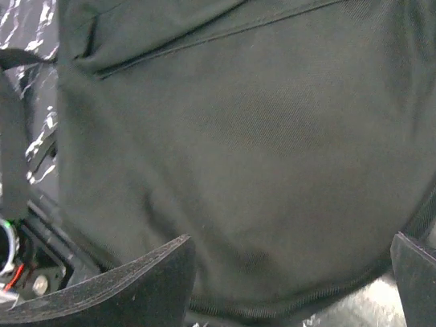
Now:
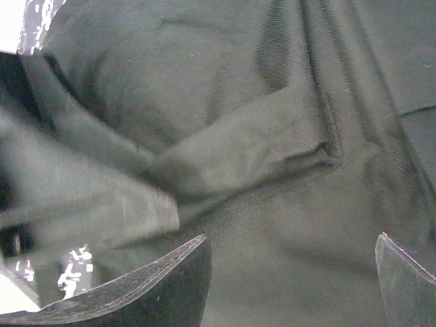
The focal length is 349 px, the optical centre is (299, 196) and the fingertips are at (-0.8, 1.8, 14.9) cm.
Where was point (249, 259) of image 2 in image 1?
[257, 83]
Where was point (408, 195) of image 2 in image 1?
[434, 29]
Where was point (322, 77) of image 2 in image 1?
out of view
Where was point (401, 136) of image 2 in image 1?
out of view
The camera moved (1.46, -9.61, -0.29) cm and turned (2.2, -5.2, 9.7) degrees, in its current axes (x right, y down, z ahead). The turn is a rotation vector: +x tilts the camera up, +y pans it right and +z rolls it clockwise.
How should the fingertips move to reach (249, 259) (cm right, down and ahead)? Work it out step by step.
Match in image 1: (257, 83)
Lens distortion: small
With the camera's turn undone = (257, 83) rotated by (-2.2, 5.2, -9.7) degrees = (272, 104)
Disparity in y = 104 − 259 = -155 px
Pixels from centre = 104 − 196 = -92 px
Depth = (focal length × move down − pixels from centre × move ahead) / disparity = (349 × (-9.61) − (-92) × (-0.29)) / (-155) = (-3353.89 − 26.68) / (-155) = -3380.57 / (-155) = 21.8 cm
Right of the camera = (x − centre x) × depth / focal length = (249 − 299) × 21.8 / 349 = -3.1 cm
Down from the camera = (y − centre y) × depth / focal length = (259 − 196) × 21.8 / 349 = 3.9 cm
From the fingertips = (right, down, depth) − fingertips = (-3.1, 3.9, 21.8) − (-0.8, 1.8, 14.9) = (-2.3, 2.1, 6.9) cm
Between the fingers? no
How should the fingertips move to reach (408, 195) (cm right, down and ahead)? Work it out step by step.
Match in image 1: (434, 29)
Lens distortion: small
With the camera's turn undone = (434, 29) rotated by (-2.2, 5.2, -9.7) degrees = (439, 16)
Disparity in y = 16 − 195 = -179 px
Pixels from centre = 16 − 196 = -180 px
Depth = (focal length × move down − pixels from centre × move ahead) / disparity = (349 × (-9.61) − (-180) × (-0.29)) / (-179) = (-3353.89 − 52.2) / (-179) = -3406.09 / (-179) = 19.0 cm
Right of the camera = (x − centre x) × depth / focal length = (408 − 299) × 19.0 / 349 = 5.9 cm
Down from the camera = (y − centre y) × depth / focal length = (195 − 196) × 19.0 / 349 = -0.1 cm
From the fingertips = (right, down, depth) − fingertips = (5.9, -0.1, 19.0) − (-0.8, 1.8, 14.9) = (6.7, -1.9, 4.1) cm
Between the fingers? no
